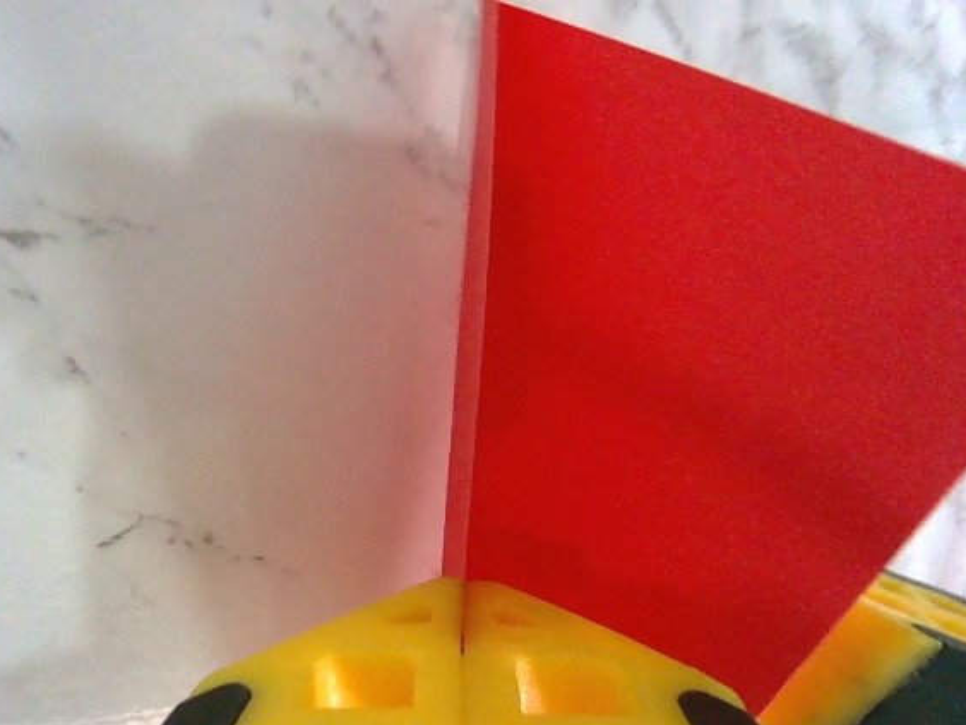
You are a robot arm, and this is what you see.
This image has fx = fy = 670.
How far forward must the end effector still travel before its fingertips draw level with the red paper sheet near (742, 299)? About 0.9 inches.
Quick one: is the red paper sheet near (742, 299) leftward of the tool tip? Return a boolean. False
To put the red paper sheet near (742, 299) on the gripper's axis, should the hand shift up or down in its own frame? Up.
